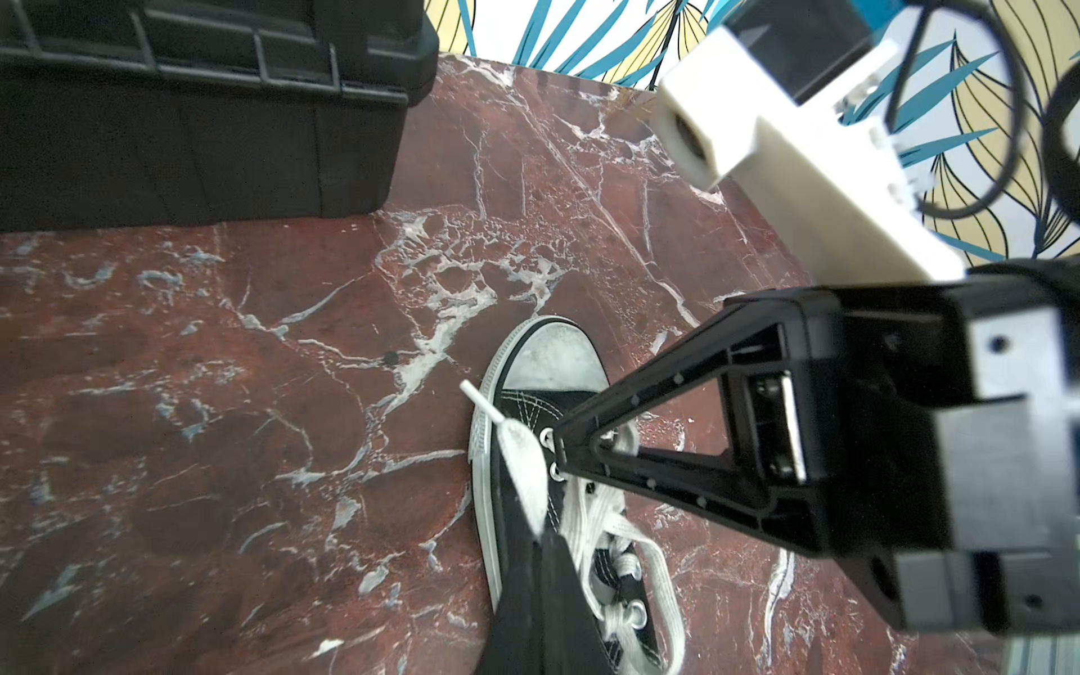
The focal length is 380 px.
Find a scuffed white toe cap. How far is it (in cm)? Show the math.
Location: (557, 361)
Edge pixels: (555, 390), (556, 322)
Size in the image = √((556 − 555)² + (390 − 322)²) = 68 px
Real size ≈ 4.2 cm
Distance from the camera = focal length × real size / size in the image = 380 × 4.2 / 68 = 23.5 cm
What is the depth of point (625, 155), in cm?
45.6
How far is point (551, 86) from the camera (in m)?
0.452
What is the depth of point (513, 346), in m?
0.228
